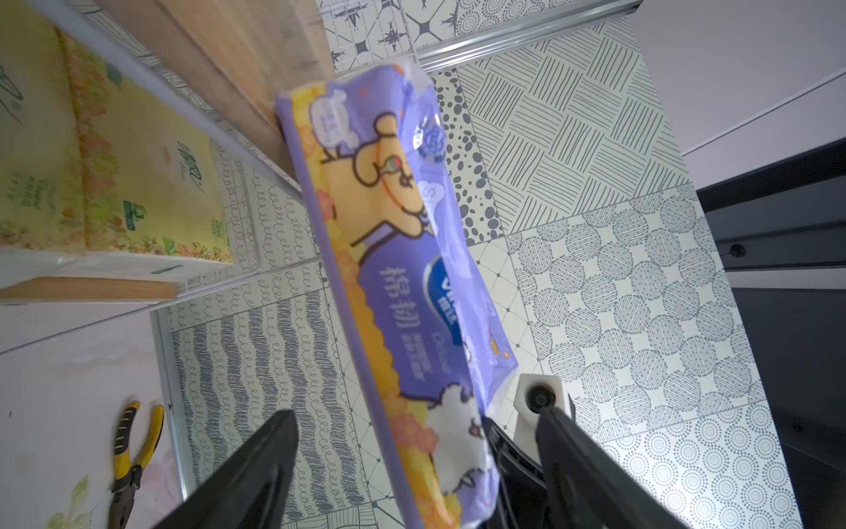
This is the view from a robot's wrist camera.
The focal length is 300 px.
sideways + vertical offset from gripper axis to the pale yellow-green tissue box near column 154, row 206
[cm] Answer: Move the gripper 15.0 cm to the left and 3.6 cm up.
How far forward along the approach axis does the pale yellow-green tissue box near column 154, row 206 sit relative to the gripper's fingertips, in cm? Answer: That'd be 10.1 cm.
